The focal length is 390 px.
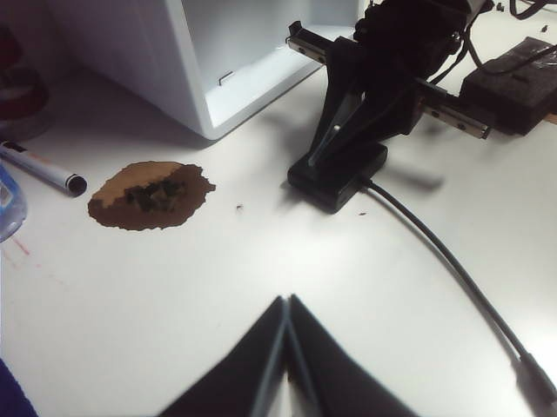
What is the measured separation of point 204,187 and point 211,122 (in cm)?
6.1

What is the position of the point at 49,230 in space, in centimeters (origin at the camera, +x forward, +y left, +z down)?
(31.1, 18.6, 1.6)

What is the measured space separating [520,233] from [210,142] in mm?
258

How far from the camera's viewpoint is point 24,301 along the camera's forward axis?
10.76 inches

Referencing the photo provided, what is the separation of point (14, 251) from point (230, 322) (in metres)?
0.185

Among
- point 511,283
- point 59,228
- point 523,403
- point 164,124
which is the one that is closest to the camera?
point 523,403

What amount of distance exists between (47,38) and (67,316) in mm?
316

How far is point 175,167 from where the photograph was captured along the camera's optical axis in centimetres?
34.4

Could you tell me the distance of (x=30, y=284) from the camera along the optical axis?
0.281m

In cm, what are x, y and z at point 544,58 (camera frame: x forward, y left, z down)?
(35.6, -23.3, -13.7)

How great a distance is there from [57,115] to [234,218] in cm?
24.3

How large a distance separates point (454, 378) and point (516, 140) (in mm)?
214

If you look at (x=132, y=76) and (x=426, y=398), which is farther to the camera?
(x=132, y=76)

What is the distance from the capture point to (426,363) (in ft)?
0.723

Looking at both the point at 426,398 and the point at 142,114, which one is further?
the point at 142,114

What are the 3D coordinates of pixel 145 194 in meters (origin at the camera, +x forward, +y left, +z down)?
(0.327, 0.116, -0.013)

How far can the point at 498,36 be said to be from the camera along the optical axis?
44.2 cm

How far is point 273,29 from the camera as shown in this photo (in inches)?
17.26

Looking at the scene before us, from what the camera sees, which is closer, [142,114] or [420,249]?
[420,249]

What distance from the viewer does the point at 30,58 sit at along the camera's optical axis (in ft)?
1.363

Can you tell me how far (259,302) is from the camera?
0.834ft

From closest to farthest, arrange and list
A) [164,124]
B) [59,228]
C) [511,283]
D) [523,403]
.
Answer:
[523,403]
[511,283]
[59,228]
[164,124]

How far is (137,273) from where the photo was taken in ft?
0.914
